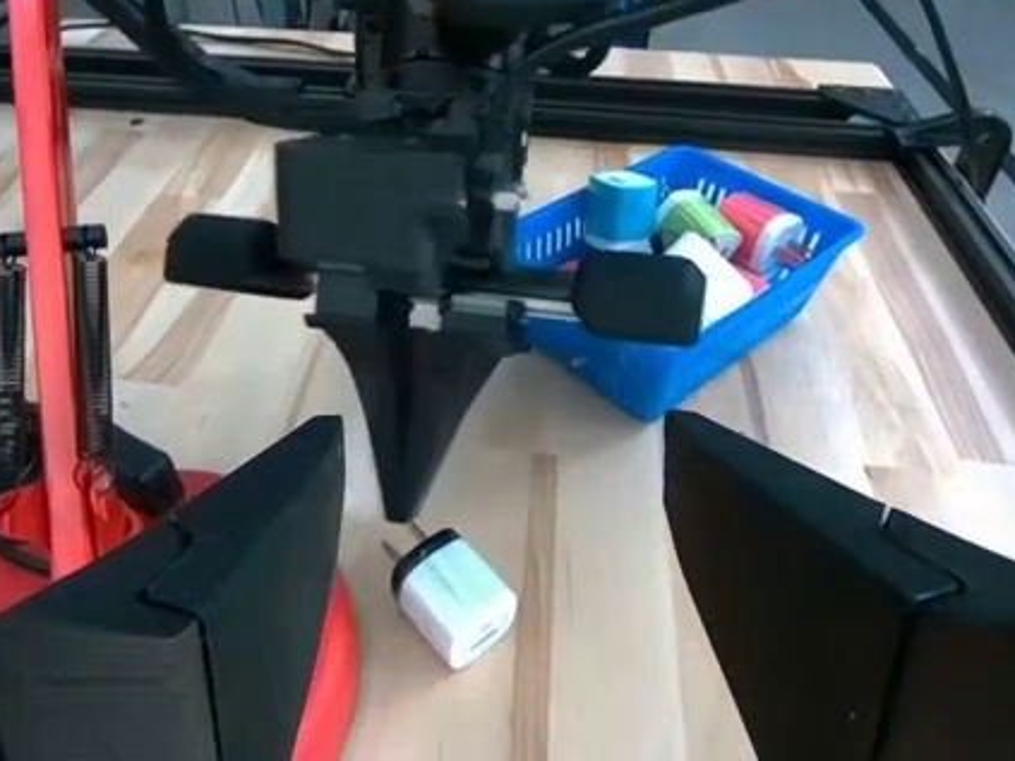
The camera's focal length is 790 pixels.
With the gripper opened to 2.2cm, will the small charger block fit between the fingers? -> nope
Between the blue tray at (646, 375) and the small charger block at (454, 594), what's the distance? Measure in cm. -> 13.6cm
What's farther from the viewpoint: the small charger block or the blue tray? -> the blue tray
